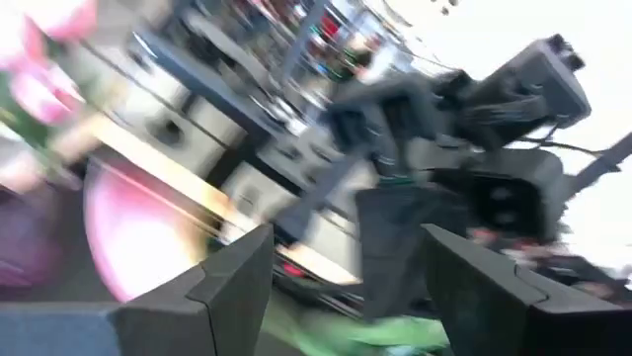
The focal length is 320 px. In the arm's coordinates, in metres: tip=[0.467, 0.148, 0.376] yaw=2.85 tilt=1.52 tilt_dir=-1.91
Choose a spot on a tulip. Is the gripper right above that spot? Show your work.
Tulip: at (44, 93)
Where the gripper would land: below the image
Gap right in the image ≈ -0.172 m
Gap up in the image ≈ 0.129 m
Image right, in the arm's axes = (cos(yaw), sin(yaw)) = (cos(2.85), sin(2.85)) = (-0.958, 0.287)
Image up, in the arm's axes = (-sin(yaw), cos(yaw)) = (-0.287, -0.958)
Move = gap right × image right + gap up × image up = -0.172 × (-0.958, 0.287) + 0.129 × (-0.287, -0.958) = (0.128, -0.173) m
Target = tip + move = (0.467, 0.148) + (0.128, -0.173) = (0.595, -0.025) m
Distance to move = √(0.128² + (-0.173)²) = 0.215 m
Lined up (within 0.02 m)? 0.215 ≥ 0.02, so no
